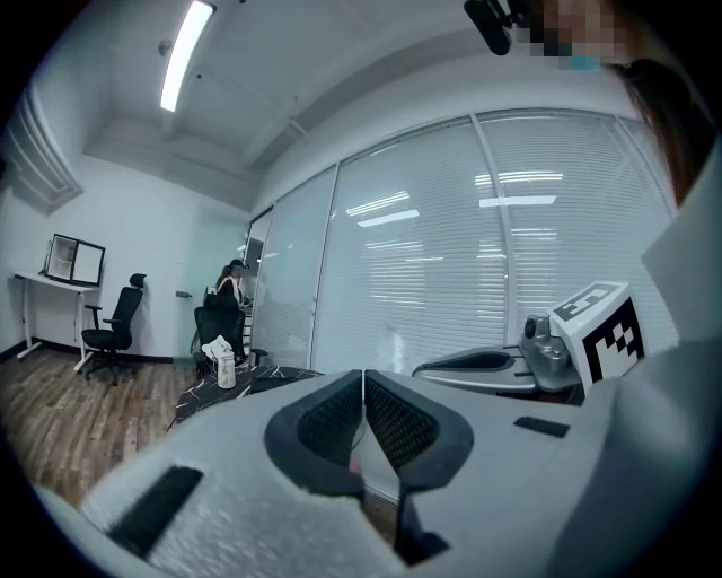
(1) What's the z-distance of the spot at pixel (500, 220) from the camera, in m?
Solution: Roughly 0.606 meters
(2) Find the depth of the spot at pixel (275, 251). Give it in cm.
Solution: Roughly 166.6 centimeters
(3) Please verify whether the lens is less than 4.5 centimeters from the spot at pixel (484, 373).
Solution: No
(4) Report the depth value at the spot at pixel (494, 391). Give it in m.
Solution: Roughly 0.090 meters
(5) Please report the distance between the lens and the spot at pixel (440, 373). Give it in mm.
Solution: Roughly 130 millimeters
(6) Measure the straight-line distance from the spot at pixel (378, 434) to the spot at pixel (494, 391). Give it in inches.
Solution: Roughly 3.3 inches
